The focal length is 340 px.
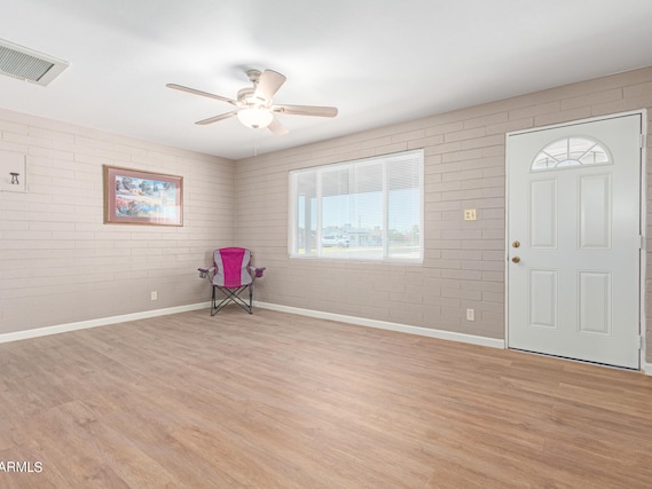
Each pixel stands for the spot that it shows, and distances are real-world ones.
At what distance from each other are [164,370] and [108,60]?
2.58m

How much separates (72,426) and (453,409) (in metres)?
2.35

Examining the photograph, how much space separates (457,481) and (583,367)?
215cm

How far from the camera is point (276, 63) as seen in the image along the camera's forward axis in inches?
110

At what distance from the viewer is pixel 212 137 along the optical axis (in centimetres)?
482

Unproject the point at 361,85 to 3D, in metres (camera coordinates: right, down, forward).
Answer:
(0.33, -1.48, 3.19)

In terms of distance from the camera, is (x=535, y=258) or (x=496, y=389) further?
(x=535, y=258)

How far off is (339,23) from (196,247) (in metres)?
4.26

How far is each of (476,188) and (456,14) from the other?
6.12ft

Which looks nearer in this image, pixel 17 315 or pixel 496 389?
pixel 496 389

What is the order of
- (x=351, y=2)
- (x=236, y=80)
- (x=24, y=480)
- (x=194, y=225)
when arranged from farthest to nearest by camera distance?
(x=194, y=225)
(x=236, y=80)
(x=351, y=2)
(x=24, y=480)

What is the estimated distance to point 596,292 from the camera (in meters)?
3.01

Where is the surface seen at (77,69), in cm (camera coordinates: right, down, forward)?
(-207, -146, 288)

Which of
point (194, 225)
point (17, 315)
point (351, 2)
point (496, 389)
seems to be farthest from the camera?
point (194, 225)

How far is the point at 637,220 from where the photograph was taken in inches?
111

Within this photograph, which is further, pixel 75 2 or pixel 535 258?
pixel 535 258

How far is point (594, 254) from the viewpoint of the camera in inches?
119

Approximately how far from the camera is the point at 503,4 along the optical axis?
2.07 m

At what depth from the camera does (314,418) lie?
2.15 meters

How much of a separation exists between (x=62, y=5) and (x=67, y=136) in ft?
8.69

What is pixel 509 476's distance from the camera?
5.26 feet

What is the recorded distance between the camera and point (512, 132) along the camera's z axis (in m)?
3.41

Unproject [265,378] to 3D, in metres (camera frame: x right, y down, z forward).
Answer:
(-0.49, 1.09, 2.79)
